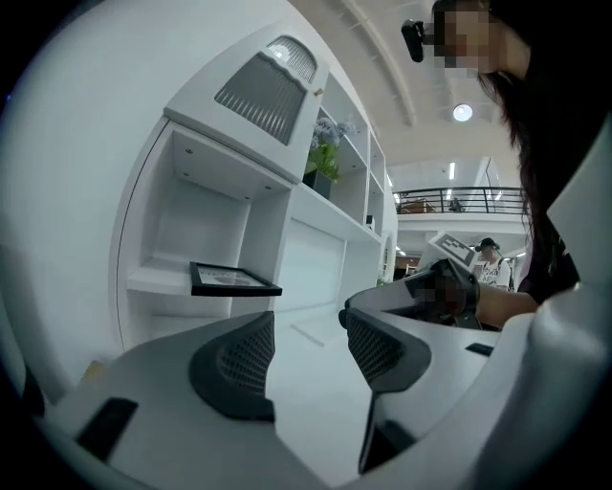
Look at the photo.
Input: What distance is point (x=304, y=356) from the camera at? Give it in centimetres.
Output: 42.3 cm
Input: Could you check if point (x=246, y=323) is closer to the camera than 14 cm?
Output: yes
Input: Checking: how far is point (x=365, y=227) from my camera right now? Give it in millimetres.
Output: 632 mm
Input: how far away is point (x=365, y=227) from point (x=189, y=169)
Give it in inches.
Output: 26.3 in
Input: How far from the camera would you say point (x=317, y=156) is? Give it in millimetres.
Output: 424 mm
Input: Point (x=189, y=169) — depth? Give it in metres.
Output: 0.270 m
